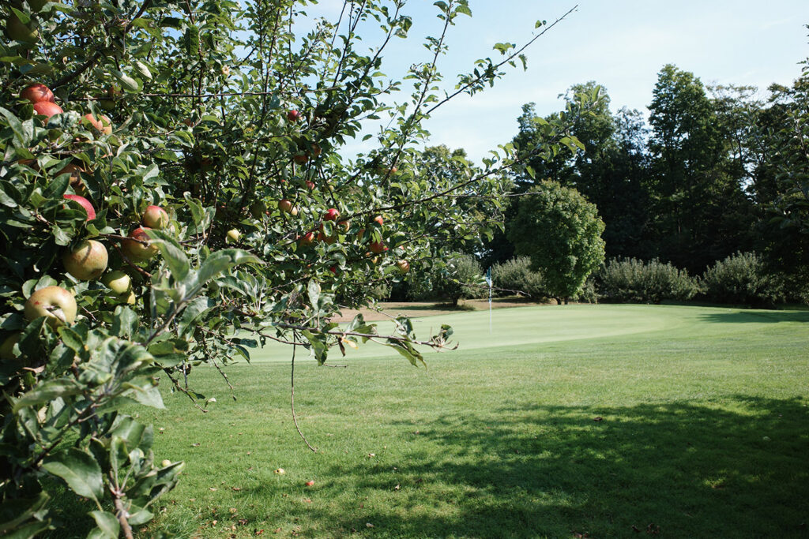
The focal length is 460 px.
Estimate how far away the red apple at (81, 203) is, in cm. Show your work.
Edges: (64, 193), (93, 220)
Physical size ≈ 10.2 cm
Size in pixels = √((93 - 64)² + (220 - 193)²) = 40 px
Depth = focal length × physical size / size in pixels = 460 × 10.2 / 40 = 117.3 cm
